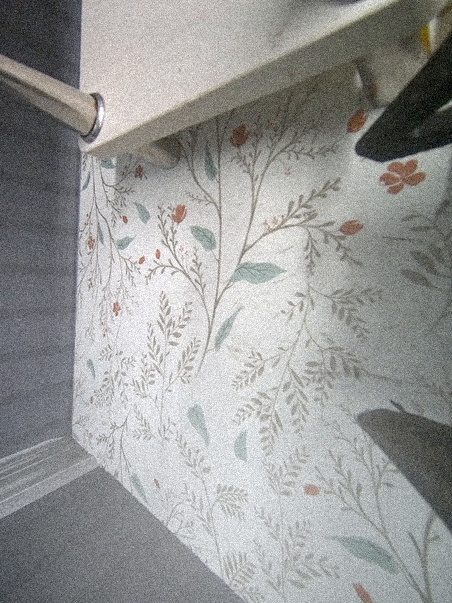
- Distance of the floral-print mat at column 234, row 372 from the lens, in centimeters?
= 19
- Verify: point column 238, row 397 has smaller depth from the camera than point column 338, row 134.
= No.
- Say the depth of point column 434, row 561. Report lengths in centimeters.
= 13
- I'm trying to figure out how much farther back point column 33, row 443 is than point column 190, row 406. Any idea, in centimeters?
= 15
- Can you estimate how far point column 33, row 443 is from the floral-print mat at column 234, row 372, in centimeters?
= 35
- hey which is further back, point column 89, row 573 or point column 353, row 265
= point column 89, row 573
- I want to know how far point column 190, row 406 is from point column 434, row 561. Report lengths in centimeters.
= 15
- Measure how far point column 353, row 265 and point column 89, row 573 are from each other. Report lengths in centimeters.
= 36
